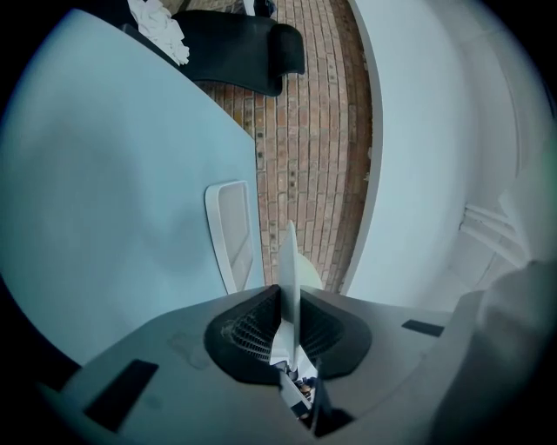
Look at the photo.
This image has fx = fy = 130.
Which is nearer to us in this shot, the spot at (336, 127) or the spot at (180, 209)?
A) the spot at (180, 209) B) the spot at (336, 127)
A
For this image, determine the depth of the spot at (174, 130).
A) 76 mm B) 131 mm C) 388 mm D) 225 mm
B
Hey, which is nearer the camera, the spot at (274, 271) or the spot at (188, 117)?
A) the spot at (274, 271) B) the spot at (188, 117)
B
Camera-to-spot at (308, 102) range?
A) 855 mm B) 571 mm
B
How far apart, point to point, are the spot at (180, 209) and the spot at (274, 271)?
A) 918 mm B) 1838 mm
A
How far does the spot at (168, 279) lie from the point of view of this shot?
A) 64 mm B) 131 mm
B
